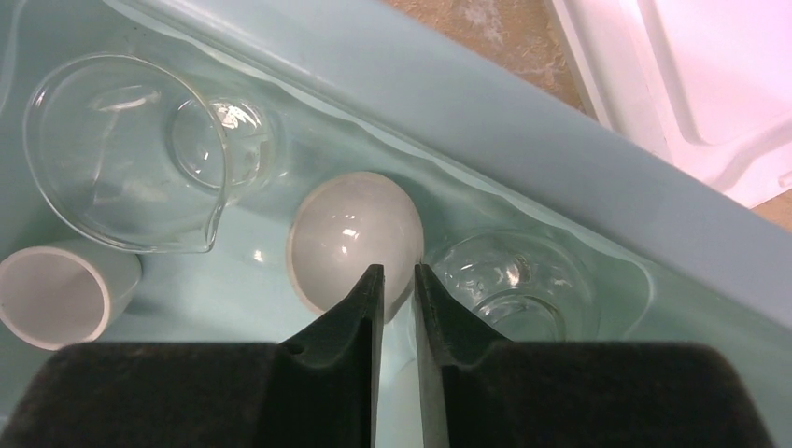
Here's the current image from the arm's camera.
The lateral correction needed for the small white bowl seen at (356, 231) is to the left.
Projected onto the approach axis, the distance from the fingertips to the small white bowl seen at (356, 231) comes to 0.022 m.
